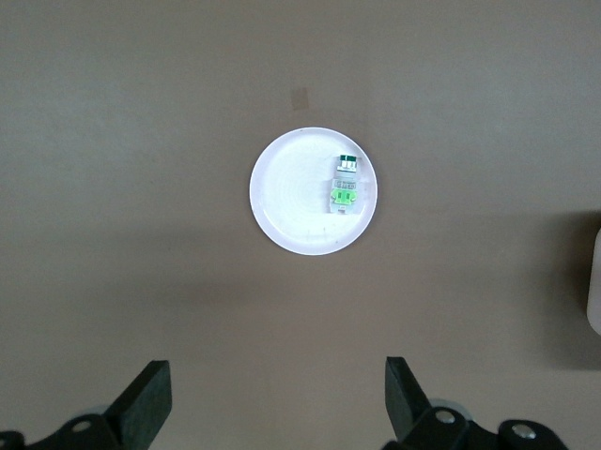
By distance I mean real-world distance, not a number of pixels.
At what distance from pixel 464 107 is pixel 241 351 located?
501 millimetres

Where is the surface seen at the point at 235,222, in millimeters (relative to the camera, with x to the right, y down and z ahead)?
(-103, -10, 552)

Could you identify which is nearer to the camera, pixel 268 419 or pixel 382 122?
pixel 382 122

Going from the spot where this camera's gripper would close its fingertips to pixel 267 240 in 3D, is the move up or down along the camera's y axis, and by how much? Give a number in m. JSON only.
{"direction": "up", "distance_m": 0.045}

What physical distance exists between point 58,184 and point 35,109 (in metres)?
0.112

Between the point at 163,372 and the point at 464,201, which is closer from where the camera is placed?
the point at 163,372

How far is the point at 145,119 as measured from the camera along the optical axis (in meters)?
0.530

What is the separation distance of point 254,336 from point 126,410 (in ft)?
1.585

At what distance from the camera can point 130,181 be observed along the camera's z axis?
54.7 centimetres

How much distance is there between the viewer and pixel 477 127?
1.699 feet

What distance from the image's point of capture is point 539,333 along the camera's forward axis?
1.864 feet

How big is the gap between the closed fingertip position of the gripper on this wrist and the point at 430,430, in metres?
0.080

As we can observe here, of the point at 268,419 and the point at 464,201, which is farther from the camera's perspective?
the point at 268,419

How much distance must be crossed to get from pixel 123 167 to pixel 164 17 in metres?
0.221

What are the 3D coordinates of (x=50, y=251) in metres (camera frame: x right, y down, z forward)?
(-0.400, 0.036, 0.570)

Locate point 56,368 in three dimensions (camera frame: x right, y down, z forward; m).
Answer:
(-0.413, 0.235, 0.604)

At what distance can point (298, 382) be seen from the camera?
59.4cm

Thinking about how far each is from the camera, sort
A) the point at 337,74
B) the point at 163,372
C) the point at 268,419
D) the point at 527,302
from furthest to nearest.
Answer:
the point at 268,419 → the point at 527,302 → the point at 337,74 → the point at 163,372

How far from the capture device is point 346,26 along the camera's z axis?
500mm

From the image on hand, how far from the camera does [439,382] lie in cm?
58.7

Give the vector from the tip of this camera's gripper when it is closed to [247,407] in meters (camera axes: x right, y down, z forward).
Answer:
(-0.083, 0.236, 0.440)

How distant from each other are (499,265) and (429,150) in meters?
0.207

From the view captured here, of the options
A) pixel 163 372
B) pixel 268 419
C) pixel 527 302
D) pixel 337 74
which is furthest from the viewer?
pixel 268 419

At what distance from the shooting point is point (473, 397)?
589 mm

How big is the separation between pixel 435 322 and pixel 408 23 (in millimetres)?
440

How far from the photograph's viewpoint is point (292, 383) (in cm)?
59.5

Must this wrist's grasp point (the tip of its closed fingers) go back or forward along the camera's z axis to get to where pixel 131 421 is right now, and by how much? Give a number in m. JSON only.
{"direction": "back", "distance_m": 0.048}
